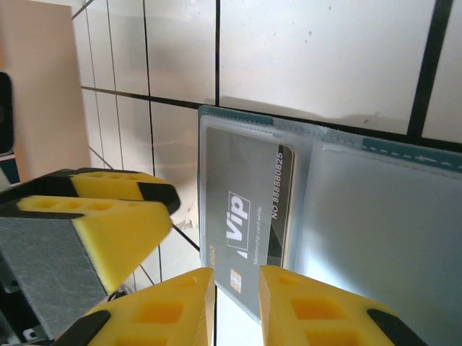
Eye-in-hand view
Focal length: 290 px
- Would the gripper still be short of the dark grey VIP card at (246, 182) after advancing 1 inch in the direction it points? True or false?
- True.
